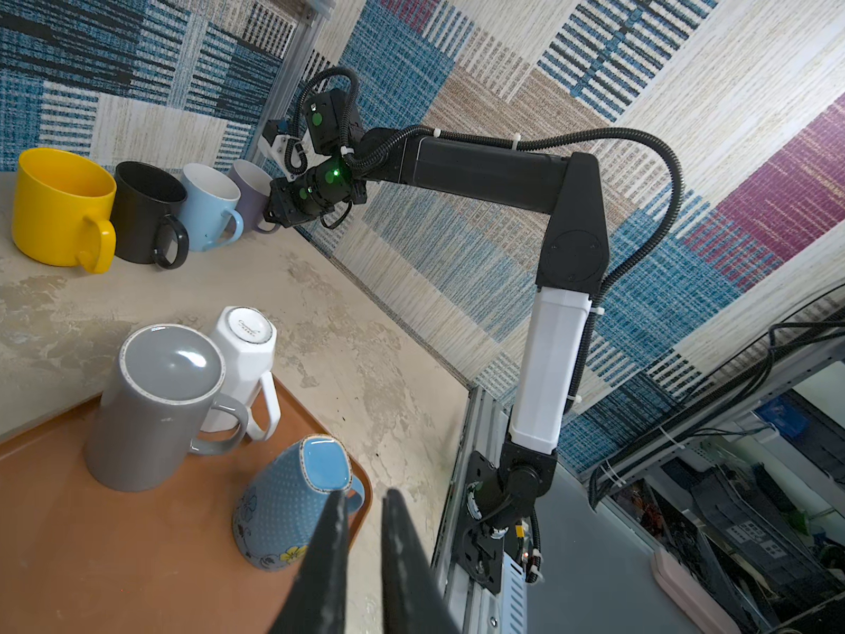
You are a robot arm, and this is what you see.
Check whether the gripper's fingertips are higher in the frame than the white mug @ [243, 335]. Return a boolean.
False.
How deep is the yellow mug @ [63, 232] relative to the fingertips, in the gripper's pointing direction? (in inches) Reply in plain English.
In the gripper's forward direction, the gap from the tips to the yellow mug @ [63, 232] measures 12.3 inches.
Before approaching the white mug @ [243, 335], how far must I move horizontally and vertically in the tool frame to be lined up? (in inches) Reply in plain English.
The in-plane displacement from the gripper axis to the white mug @ [243, 335] amounts to 4.6 inches left and 3.4 inches down.
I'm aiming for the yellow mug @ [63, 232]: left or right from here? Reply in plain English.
The lateral correction needed for the yellow mug @ [63, 232] is to the left.
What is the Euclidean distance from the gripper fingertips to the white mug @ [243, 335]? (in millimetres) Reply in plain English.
The white mug @ [243, 335] is located 272 millimetres from the end effector's fingertips.
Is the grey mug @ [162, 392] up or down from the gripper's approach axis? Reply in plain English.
In the tool frame, pointing straight at the grey mug @ [162, 392] requires the gripper to move down.
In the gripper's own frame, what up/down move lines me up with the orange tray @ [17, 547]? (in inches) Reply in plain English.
The up/down move of the end effector in its own frame that lines it up with the orange tray @ [17, 547] is 6.3 inches down.
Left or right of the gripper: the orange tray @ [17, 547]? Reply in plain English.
To line up with the orange tray @ [17, 547], the gripper must shift left.
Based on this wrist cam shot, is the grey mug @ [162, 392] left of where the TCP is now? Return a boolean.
True
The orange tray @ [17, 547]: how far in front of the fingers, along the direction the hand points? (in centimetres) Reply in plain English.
Along the tool axis, the orange tray @ [17, 547] sits beyond the tool tip by 8.9 centimetres.
